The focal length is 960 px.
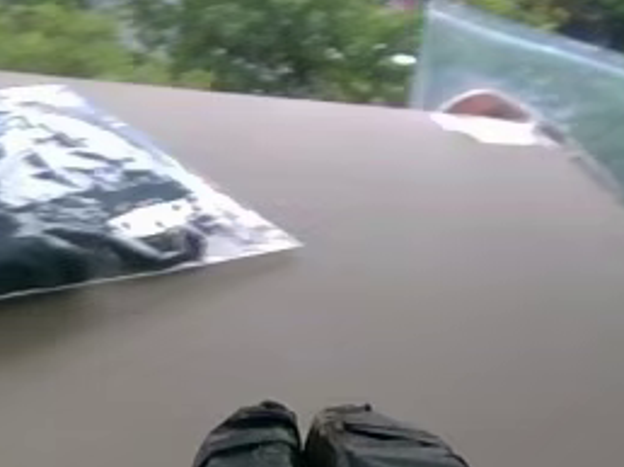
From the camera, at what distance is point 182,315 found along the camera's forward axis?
0.363 m

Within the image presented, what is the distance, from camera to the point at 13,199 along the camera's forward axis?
0.361 m

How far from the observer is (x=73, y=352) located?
32.1 cm

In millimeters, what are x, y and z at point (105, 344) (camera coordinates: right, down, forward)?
(-73, 39, 330)

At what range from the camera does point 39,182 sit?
1.247 ft

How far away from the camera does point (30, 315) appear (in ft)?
1.095

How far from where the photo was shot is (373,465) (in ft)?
0.251

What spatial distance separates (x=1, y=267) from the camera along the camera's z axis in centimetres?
33.0

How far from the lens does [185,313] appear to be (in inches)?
14.37

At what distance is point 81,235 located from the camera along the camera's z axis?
0.361 metres
